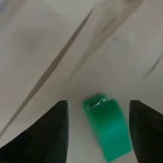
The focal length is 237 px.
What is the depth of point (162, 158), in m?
0.080
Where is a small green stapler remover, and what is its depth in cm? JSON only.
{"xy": [106, 128], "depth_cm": 13.0}
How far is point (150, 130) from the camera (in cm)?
8.9
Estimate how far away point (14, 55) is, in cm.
13.6
